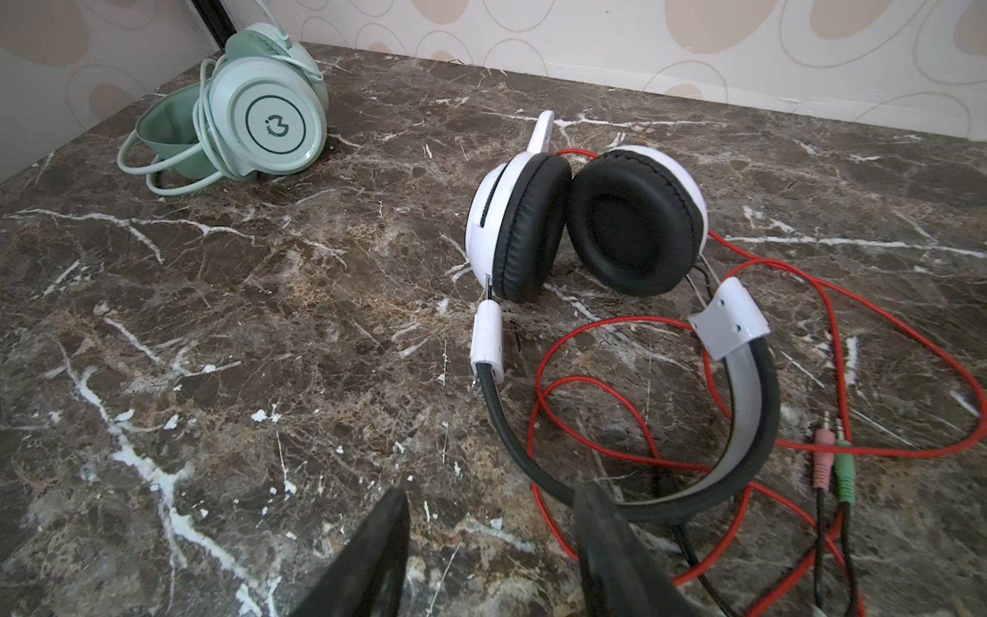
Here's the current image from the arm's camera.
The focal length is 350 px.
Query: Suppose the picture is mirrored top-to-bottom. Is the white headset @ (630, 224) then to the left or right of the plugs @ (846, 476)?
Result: Left.
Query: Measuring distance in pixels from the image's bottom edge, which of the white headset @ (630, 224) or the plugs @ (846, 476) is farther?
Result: The white headset.
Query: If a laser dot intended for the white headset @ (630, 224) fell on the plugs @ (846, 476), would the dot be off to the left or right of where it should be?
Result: Right.
